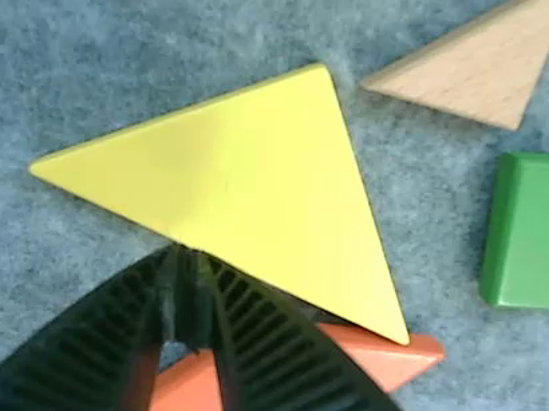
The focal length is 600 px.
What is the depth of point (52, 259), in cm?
14.5
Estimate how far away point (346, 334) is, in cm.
14.3
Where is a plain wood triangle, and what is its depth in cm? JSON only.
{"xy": [480, 64], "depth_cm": 12.5}
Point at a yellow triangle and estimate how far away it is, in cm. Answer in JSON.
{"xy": [234, 184], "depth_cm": 13.1}
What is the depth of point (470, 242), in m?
0.144
